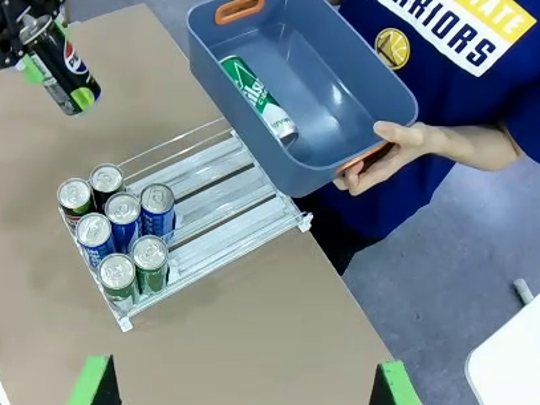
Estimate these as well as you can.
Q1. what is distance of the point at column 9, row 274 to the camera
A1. around 721 millimeters

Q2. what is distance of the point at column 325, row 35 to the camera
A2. around 648 millimeters

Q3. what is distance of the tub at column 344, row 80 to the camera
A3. around 662 millimeters

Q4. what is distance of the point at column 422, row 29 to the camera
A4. around 628 millimeters

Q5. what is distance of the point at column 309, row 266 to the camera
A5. around 832 millimeters

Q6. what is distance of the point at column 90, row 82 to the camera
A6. around 500 millimeters

